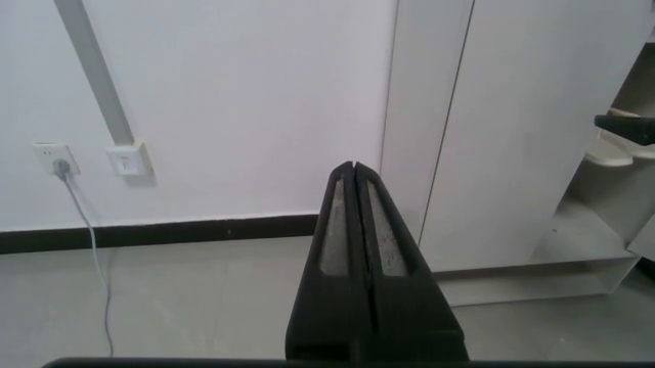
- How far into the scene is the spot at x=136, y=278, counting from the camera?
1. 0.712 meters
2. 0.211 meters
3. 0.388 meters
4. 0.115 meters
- 1.
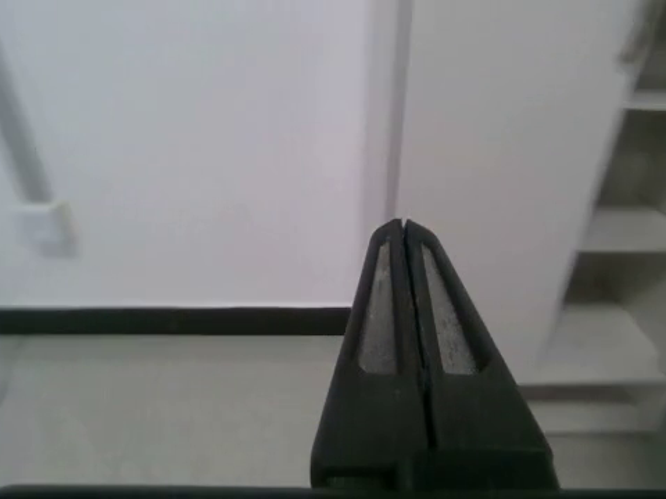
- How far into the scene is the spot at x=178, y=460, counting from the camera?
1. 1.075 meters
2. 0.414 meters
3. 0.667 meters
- 3.
